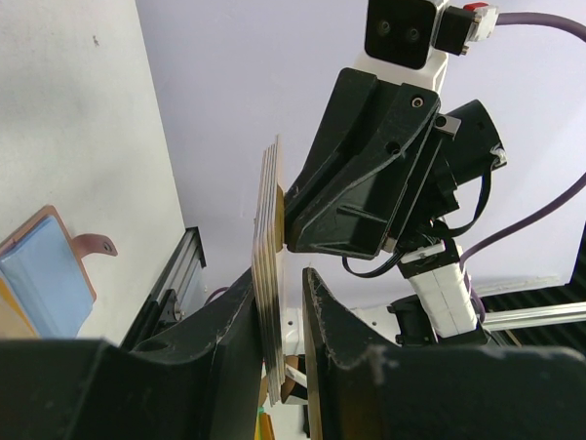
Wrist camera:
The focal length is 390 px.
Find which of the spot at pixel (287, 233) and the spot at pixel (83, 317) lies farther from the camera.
the spot at pixel (83, 317)
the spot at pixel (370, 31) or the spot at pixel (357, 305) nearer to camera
the spot at pixel (370, 31)
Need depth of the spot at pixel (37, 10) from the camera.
34.4 cm
